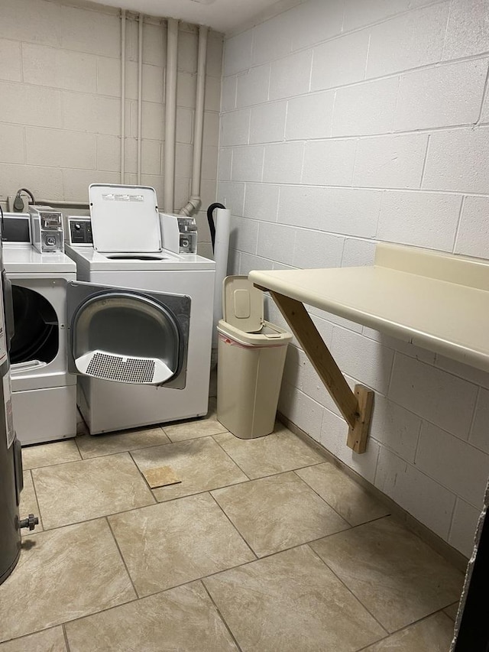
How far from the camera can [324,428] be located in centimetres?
266

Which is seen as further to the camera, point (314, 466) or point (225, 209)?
point (225, 209)

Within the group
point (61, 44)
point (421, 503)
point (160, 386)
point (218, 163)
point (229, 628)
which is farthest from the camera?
point (218, 163)

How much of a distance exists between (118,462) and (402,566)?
4.54ft

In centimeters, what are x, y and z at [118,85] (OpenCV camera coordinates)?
(-81, -155, 322)

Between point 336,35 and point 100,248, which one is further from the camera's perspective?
point 100,248

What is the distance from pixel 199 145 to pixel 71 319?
173 cm

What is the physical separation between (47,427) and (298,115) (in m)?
2.13

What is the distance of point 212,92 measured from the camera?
11.4ft

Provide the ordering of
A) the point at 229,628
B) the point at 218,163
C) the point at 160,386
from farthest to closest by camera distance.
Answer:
1. the point at 218,163
2. the point at 160,386
3. the point at 229,628

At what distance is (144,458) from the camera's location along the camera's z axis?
8.36ft

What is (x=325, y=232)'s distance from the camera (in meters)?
2.56

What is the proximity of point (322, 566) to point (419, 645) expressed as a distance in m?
0.42

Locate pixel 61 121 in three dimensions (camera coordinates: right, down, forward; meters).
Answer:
(-1.15, -1.28, 3.13)

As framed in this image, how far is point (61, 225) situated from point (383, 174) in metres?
1.65

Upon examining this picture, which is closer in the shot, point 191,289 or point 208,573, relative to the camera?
point 208,573

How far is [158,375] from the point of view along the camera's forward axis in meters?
2.41

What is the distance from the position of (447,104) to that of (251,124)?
156 cm

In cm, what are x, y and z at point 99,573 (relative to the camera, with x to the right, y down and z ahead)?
(-52, 89, 179)

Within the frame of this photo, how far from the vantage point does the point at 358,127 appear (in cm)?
229

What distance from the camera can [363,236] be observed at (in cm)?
231

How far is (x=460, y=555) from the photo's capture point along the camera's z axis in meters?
1.91

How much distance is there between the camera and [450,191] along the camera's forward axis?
188cm
